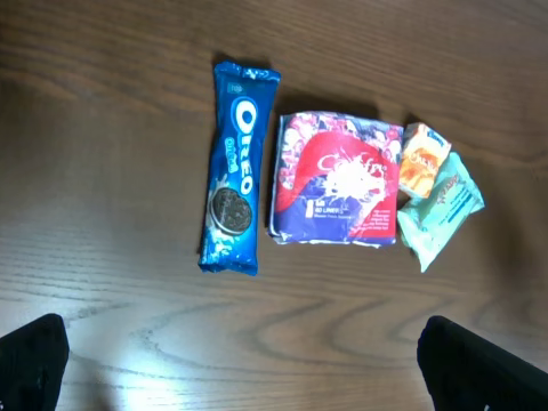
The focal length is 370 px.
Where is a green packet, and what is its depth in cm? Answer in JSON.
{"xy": [432, 217], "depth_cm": 41.6}
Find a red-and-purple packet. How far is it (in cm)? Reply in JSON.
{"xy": [340, 148], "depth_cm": 34.3}
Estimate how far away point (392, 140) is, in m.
0.36
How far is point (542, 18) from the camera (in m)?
0.49
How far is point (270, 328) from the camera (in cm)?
40.6
